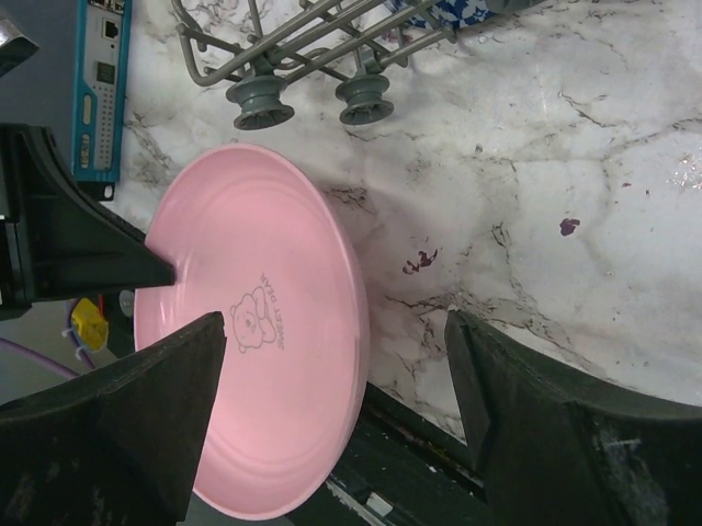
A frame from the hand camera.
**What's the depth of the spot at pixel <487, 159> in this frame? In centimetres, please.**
22.8cm

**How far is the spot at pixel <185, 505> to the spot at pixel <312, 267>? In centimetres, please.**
12.6cm

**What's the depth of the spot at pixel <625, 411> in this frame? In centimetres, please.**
6.3cm

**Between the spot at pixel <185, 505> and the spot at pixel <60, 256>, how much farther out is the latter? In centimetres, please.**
14.4cm

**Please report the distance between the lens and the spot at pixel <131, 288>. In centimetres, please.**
28.4cm

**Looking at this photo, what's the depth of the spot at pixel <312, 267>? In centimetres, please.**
22.0cm

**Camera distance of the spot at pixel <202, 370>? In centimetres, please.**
12.6cm

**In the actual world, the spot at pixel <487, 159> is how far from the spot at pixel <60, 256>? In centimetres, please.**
25.6cm

